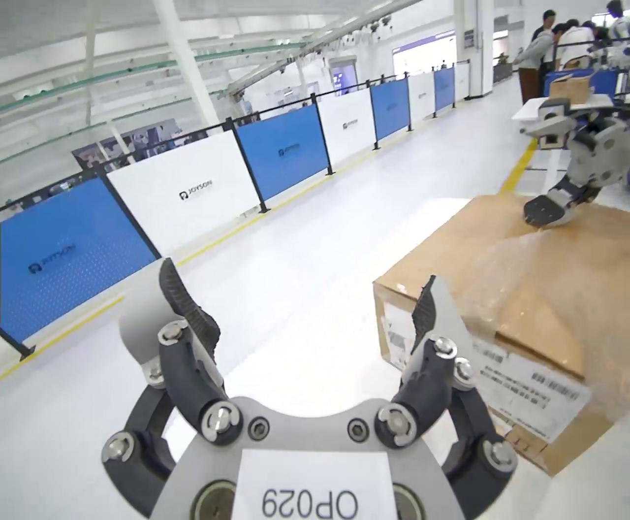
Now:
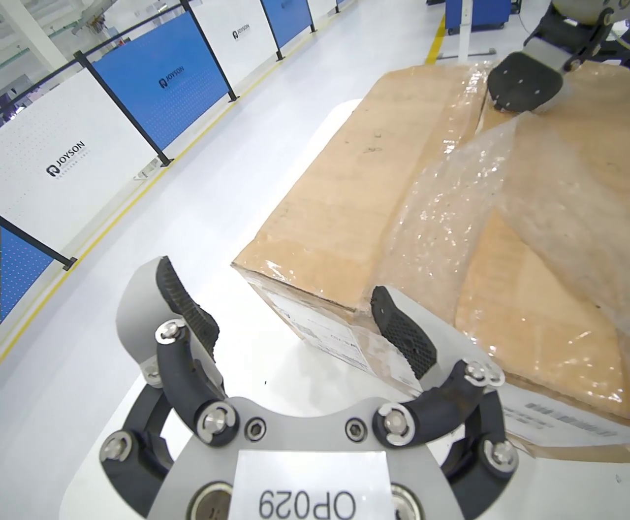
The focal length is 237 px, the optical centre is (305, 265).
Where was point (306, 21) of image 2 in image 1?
[405, 122]
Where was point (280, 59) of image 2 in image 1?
[376, 149]
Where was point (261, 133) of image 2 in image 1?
[348, 203]
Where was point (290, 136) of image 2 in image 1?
[373, 211]
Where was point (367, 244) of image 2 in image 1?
[465, 283]
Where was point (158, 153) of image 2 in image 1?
[260, 202]
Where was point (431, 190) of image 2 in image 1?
[503, 267]
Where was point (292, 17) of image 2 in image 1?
[394, 118]
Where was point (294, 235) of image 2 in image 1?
[423, 273]
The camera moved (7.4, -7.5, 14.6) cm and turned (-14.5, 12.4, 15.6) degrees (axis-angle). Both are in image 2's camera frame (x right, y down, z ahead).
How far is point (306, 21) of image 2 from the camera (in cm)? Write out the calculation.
In image 1: (405, 122)
Lens distortion: too large to triangulate
Estimated depth: about 392.0 cm
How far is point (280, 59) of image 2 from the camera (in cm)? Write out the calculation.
In image 1: (376, 149)
Lens distortion: too large to triangulate
Estimated depth: about 367.4 cm
